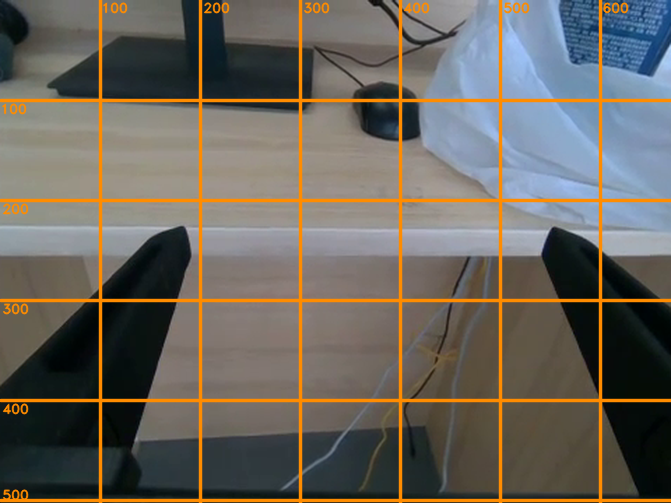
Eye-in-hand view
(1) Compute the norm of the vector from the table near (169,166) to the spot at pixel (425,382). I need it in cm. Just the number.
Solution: 91.3
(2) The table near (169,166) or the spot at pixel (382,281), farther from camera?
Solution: spot at pixel (382,281)
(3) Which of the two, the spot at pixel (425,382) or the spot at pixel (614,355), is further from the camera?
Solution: spot at pixel (425,382)
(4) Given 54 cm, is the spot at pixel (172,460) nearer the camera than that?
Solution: no
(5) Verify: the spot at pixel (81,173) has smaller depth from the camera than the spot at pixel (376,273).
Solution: yes
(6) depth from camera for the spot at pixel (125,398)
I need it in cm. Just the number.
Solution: 8.9
